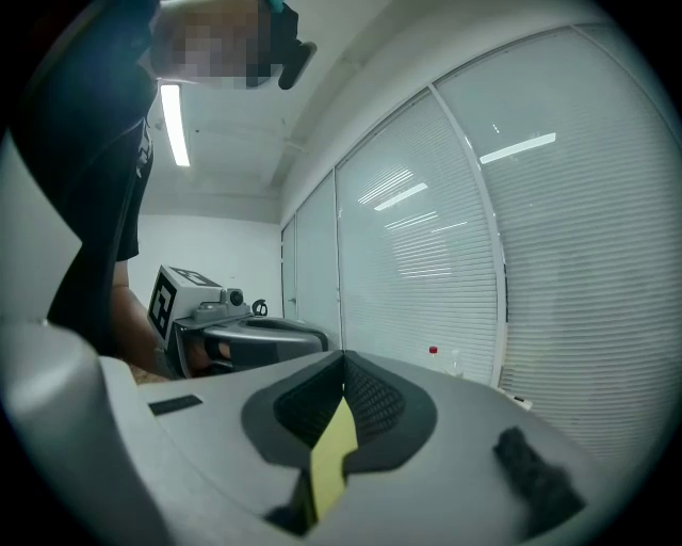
[request] Who is nearer to the camera, point (383,319) or point (250,202)?
[reply] point (383,319)
[request] I need to know if point (200,255) is closer than 60 in to the camera.
[reply] No
[request] How much more distant from the viewpoint is point (378,310) than point (419,166)? Use inches.
[reply] 10
[request] Is point (289,217) farther from the camera than point (484,314), or is it the other way around?
[reply] point (289,217)
[request] What distance separates point (484,314) from point (383,319)? Use inches.
[reply] 24
